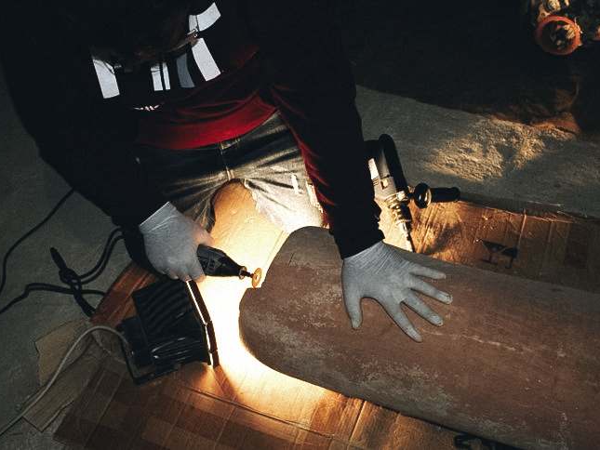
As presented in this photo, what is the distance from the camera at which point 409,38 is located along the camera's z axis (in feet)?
7.43

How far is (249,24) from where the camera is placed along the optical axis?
1004mm

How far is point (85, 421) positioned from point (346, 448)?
2.76 ft

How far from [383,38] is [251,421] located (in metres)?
2.00

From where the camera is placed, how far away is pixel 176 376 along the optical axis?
1385 mm

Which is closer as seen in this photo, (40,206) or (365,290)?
(365,290)

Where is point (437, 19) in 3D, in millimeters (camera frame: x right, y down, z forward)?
(758, -1129, 2314)

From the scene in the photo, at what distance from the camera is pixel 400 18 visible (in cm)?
236

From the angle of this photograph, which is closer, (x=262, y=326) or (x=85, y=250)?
(x=262, y=326)

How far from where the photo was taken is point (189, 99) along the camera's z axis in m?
1.20

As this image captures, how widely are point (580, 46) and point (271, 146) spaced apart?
169 cm

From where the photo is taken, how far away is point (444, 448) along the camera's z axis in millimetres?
1183

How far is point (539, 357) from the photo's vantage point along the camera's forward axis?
839 millimetres

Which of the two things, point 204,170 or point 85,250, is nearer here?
point 204,170

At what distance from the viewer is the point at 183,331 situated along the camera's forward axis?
1306 mm

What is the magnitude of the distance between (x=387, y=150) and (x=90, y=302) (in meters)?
1.31

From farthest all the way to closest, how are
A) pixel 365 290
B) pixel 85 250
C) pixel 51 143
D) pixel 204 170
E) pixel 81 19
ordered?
1. pixel 85 250
2. pixel 204 170
3. pixel 51 143
4. pixel 365 290
5. pixel 81 19

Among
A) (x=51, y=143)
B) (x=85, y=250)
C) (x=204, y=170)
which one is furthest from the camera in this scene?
(x=85, y=250)

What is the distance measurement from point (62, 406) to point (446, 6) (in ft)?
8.66

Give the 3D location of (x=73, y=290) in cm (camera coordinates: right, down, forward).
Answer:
(-85, 25, 159)

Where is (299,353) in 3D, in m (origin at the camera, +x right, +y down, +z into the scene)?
(0.00, 0.30, 0.99)

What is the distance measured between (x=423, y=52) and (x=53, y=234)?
6.63ft

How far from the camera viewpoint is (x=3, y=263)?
183 centimetres
